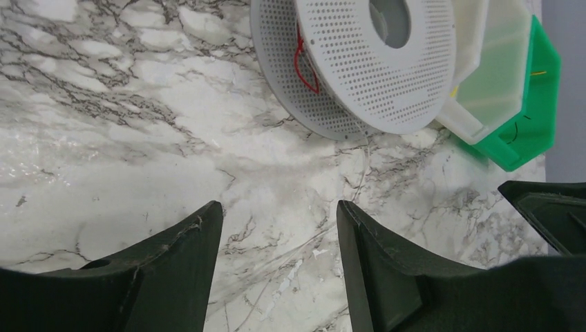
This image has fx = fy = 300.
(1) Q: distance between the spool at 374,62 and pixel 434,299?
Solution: 213 millimeters
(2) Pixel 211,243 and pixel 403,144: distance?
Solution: 290 millimeters
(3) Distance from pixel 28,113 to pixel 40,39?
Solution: 43 millimeters
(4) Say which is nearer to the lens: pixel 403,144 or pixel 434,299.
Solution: Pixel 434,299
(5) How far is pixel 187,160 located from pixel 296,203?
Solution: 103 millimeters
